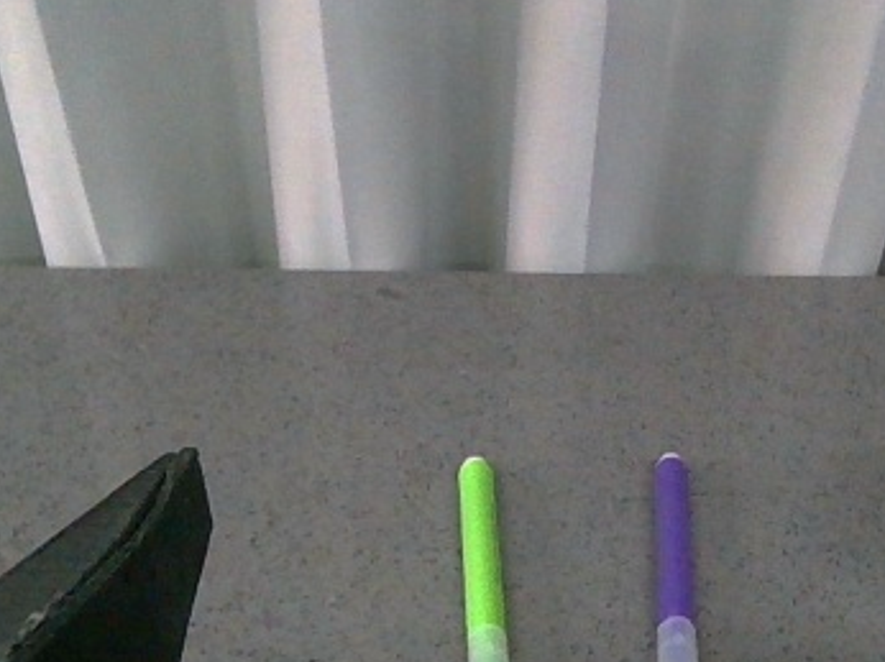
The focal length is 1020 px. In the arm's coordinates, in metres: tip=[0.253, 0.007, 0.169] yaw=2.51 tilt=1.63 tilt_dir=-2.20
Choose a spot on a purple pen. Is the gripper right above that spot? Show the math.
Purple pen: pixel (673, 520)
Spot straight below the gripper: below the image
Offset right in the image ≈ 0.070 m
Offset up in the image ≈ 0.285 m
Image right, in the arm's axes = (cos(yaw), sin(yaw)) = (cos(2.51), sin(2.51)) = (-0.807, 0.590)
Image up, in the arm's axes = (-sin(yaw), cos(yaw)) = (-0.590, -0.807)
Move = offset right * image right + offset up * image up = 0.070 * (-0.807, 0.590) + 0.285 * (-0.590, -0.807) = (-0.225, -0.189) m
Target = tip + move = (0.253, 0.007) + (-0.225, -0.189) = (0.028, -0.182) m
Length of the move = sqrt((-0.225)^2 + (-0.189)^2) = 0.294 m
Lined up (within 0.02 m)? 0.294 >= 0.02, so no
